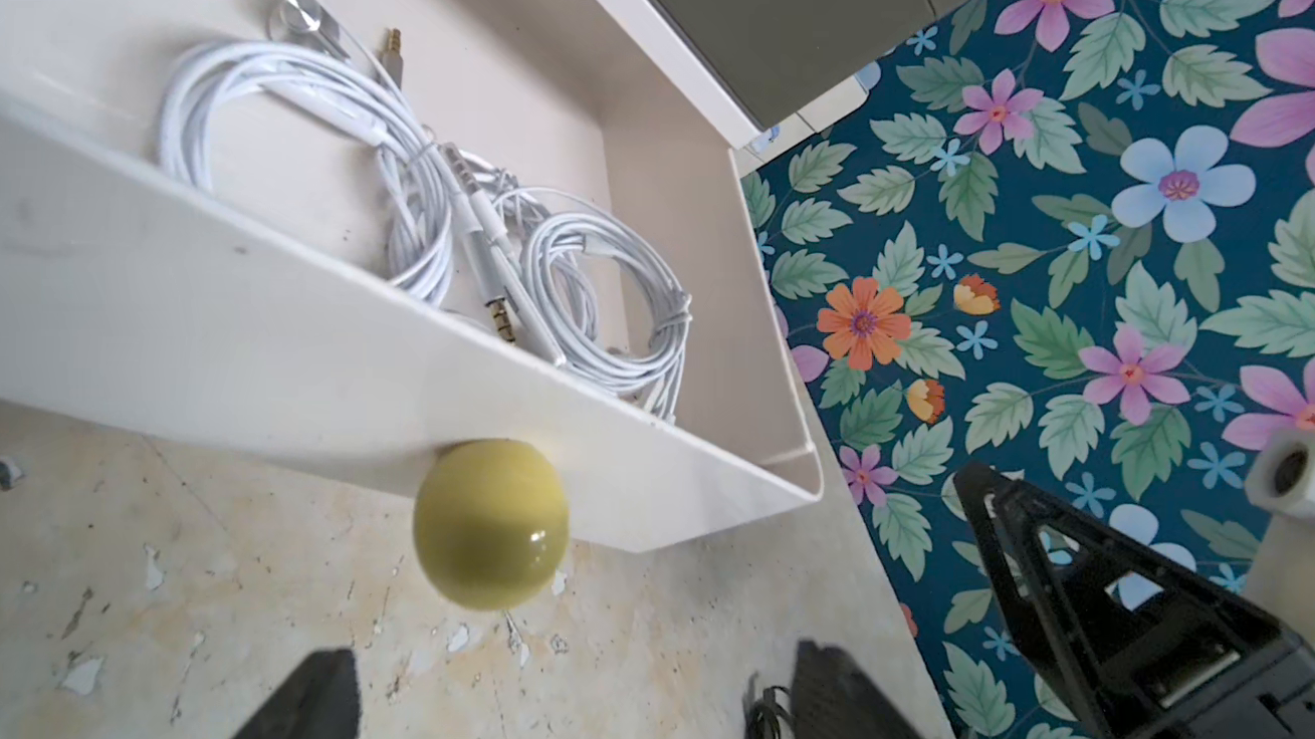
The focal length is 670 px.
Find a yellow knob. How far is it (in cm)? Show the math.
Pixel: (491, 521)
Opposite edges: (413, 525), (570, 525)
Span in pixels = 570 − 413 = 157 px
Real span ≈ 2.7 cm
Depth = focal length × real span / span in pixels = 670 × 2.7 / 157 = 11.5 cm
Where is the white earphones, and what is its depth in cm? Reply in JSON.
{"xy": [385, 185], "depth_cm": 15.8}
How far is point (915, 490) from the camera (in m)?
0.69
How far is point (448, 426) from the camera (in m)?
0.12
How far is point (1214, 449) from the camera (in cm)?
56.2
